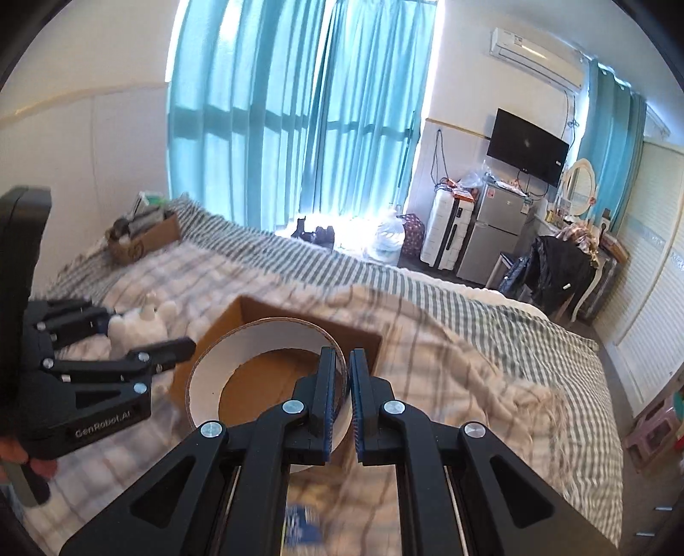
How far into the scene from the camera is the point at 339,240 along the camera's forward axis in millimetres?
2232

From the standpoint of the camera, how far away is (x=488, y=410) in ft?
1.070

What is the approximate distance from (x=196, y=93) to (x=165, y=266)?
2.846 feet

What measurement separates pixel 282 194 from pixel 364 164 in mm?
816

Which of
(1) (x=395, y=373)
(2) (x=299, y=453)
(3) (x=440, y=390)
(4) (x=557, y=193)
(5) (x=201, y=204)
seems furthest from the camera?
(4) (x=557, y=193)

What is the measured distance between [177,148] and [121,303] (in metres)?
0.813

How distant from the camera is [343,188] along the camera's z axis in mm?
2356

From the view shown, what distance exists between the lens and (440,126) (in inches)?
68.81

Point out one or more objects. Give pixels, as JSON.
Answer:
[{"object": "white cardboard ring", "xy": [210, 377]}, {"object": "box", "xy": [269, 377]}]

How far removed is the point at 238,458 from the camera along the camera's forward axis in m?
0.061

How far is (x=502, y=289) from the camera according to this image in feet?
3.851

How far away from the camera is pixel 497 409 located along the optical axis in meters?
0.320

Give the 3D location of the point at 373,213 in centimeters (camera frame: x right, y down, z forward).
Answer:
(30.1, -69.8, 241.7)

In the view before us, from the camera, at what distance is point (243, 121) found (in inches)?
45.02

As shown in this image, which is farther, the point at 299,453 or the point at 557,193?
the point at 557,193

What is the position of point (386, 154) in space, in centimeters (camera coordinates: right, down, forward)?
(39.4, -117.1, 210.2)

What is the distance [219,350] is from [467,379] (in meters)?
0.373

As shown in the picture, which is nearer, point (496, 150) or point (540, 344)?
point (540, 344)
